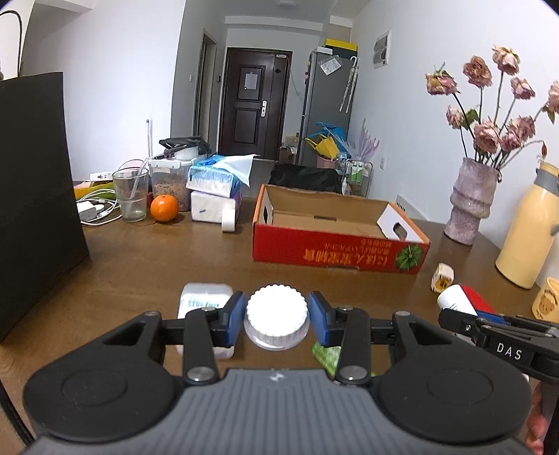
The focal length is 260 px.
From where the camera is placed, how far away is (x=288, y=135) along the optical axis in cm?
462.6

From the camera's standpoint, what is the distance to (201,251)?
0.457 metres

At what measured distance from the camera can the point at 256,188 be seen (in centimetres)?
325.6

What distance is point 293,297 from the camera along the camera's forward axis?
0.491ft

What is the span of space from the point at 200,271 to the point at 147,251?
0.118 metres

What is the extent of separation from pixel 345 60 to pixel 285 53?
1921 mm

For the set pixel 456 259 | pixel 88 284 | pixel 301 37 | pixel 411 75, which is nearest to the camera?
pixel 88 284

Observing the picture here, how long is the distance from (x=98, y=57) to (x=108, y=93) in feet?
1.752

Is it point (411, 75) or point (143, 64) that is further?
point (143, 64)

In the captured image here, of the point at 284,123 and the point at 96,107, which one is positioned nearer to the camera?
the point at 96,107

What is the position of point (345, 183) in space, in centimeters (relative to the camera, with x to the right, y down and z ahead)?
(56.5, -42.3, 212.4)

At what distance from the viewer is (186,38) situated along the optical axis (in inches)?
86.66

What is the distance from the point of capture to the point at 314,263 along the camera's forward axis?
0.451 meters

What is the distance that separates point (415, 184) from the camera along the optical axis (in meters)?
1.420

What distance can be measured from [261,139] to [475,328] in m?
4.889

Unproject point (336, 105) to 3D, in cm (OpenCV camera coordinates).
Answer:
(69.7, -153.2, 281.7)

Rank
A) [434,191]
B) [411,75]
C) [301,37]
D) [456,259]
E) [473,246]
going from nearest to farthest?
[456,259], [473,246], [434,191], [411,75], [301,37]

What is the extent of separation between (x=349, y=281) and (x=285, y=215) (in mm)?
270

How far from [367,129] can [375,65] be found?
0.668m

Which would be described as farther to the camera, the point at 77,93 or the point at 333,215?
the point at 77,93

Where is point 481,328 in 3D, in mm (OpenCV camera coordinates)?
(151, 70, 141)

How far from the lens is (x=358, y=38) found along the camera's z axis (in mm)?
2497

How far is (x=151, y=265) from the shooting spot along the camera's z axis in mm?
400
